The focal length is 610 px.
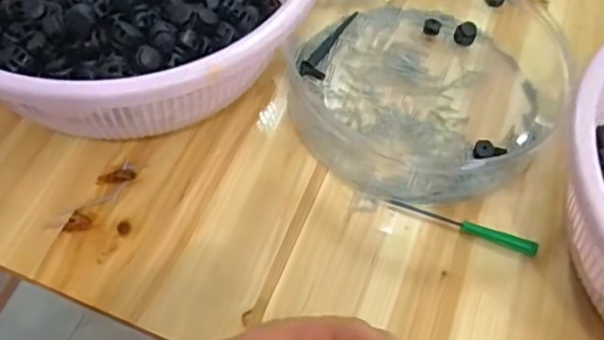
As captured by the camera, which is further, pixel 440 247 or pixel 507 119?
pixel 507 119

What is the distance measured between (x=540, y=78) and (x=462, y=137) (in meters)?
0.098

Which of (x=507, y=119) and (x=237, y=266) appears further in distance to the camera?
(x=507, y=119)

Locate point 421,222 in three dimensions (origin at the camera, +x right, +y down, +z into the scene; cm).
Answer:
(7.9, 3.5, 40.5)

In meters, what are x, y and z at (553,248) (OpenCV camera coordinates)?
(0.165, 0.052, 0.400)

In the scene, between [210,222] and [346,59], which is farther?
[346,59]

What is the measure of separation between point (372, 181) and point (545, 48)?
202mm

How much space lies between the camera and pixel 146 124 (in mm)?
388

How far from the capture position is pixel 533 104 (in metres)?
0.468

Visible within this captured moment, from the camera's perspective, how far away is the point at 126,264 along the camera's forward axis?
14.94 inches

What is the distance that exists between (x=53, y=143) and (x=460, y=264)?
290 millimetres

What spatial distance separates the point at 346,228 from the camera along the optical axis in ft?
1.320

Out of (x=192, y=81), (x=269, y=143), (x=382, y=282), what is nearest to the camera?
(x=192, y=81)

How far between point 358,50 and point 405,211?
14.6 cm

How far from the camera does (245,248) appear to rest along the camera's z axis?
0.392 meters

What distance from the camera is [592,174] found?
31.1 centimetres

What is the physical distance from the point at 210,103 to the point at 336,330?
202mm

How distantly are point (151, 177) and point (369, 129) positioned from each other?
158 millimetres

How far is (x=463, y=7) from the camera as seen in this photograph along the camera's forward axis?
525 mm

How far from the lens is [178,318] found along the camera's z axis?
1.189ft

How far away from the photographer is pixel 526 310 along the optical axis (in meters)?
0.379

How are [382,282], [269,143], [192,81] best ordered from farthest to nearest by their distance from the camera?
[269,143] → [382,282] → [192,81]

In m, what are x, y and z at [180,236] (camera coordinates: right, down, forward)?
(-0.079, 0.043, 0.393)
